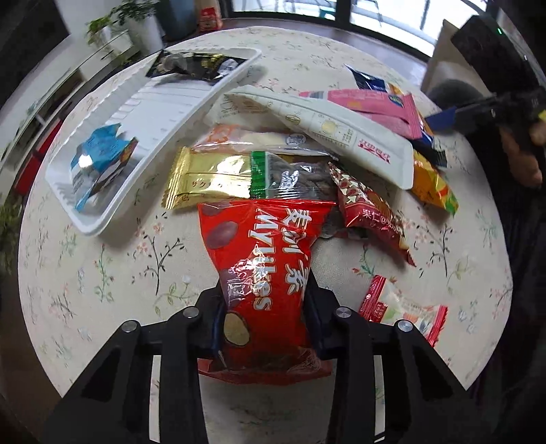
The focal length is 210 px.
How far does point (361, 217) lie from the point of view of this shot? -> 10.3 cm.
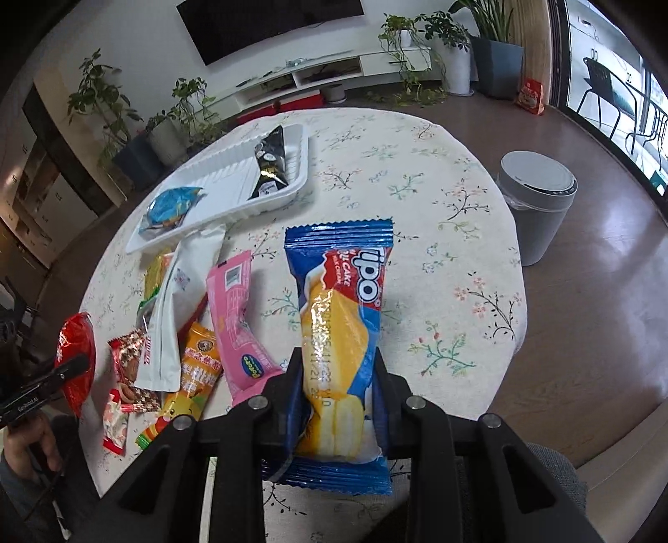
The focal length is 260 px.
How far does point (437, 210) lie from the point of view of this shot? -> 20.4 cm.
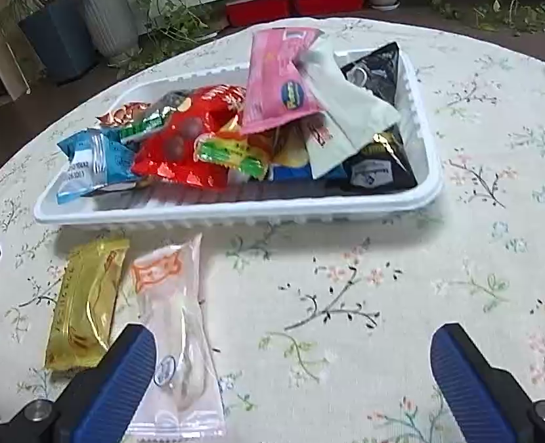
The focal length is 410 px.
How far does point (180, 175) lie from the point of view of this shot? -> 25.5 cm.
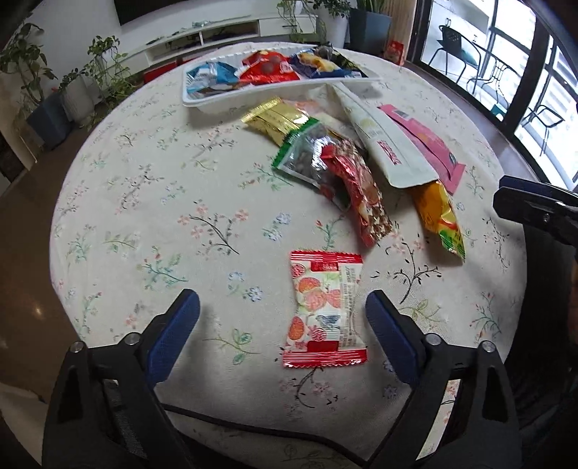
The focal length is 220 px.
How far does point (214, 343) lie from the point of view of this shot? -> 12.2 cm.
